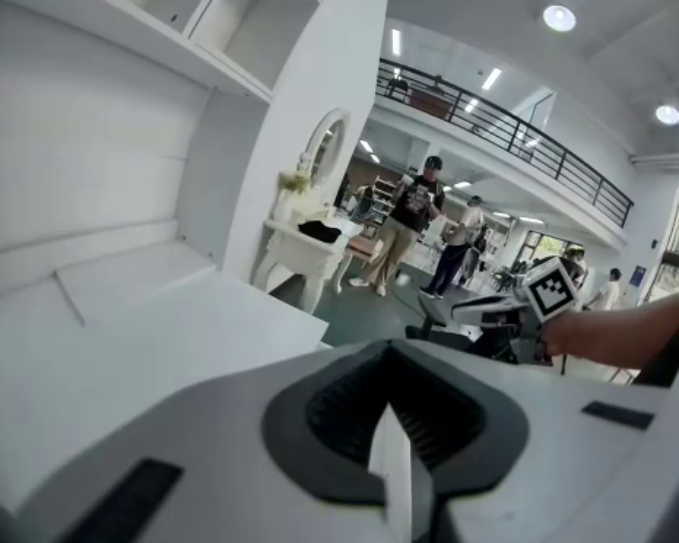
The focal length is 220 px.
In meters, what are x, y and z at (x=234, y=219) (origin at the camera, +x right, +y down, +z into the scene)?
(-0.306, -0.141, 0.612)

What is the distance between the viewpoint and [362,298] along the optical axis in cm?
251.5

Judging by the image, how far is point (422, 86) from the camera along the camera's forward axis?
9.904ft

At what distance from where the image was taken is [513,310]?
0.876 ft

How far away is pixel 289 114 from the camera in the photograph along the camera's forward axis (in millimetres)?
908

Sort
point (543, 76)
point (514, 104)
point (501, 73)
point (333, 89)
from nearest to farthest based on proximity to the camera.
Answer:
point (333, 89) < point (543, 76) < point (501, 73) < point (514, 104)

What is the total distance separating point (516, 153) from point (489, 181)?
0.90 meters

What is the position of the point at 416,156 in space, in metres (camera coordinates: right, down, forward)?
(1.549, -2.372, 3.950)

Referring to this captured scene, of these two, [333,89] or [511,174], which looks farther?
[511,174]

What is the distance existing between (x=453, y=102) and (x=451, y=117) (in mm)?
343

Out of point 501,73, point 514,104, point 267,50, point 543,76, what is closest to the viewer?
point 267,50

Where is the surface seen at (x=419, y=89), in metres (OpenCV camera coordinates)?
(1.363, -3.355, 3.033)

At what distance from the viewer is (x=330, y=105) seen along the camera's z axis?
3.912 ft

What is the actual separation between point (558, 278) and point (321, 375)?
328 millimetres

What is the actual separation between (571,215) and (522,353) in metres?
5.33

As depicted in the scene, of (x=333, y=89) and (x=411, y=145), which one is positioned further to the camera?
(x=411, y=145)

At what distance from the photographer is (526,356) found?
263 mm

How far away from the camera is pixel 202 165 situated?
1.896 feet

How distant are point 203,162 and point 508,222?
6.00m

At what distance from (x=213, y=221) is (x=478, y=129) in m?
4.53

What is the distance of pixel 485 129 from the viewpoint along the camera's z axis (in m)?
3.00

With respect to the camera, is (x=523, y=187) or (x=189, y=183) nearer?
(x=189, y=183)

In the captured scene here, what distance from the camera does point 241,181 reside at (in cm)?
56.1
